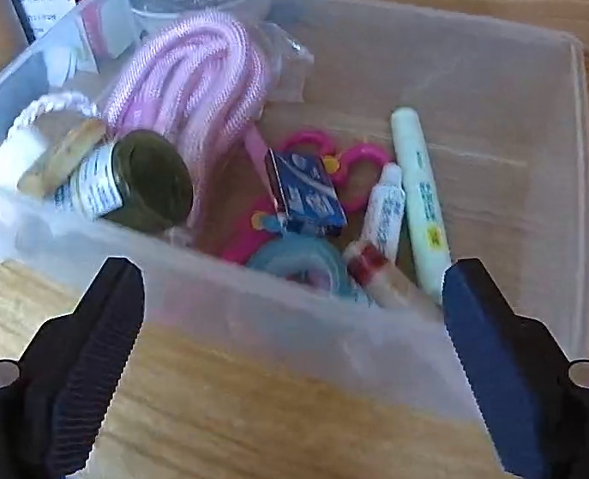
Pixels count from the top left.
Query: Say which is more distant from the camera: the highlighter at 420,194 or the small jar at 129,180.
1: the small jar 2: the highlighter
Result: 2
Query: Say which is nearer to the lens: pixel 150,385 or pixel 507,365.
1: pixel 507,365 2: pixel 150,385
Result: 1
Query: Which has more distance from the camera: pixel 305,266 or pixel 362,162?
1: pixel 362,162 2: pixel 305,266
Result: 1
